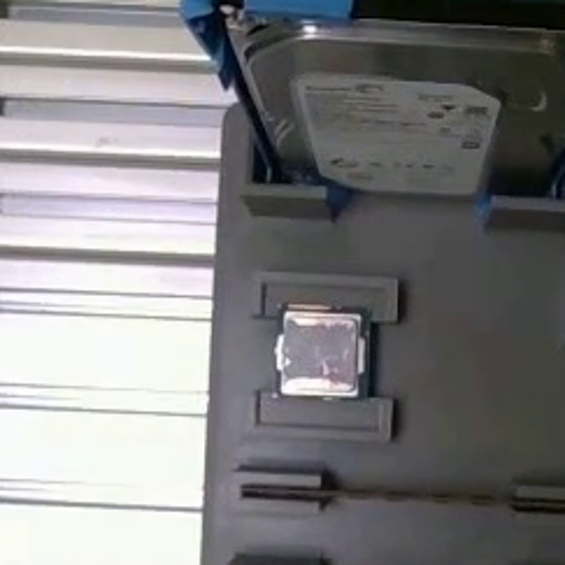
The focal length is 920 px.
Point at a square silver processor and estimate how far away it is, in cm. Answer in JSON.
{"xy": [322, 340], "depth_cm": 35.7}
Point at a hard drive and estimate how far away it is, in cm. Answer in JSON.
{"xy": [405, 77], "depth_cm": 24.8}
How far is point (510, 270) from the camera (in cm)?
36.8
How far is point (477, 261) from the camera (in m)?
0.368
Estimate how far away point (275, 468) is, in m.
0.364
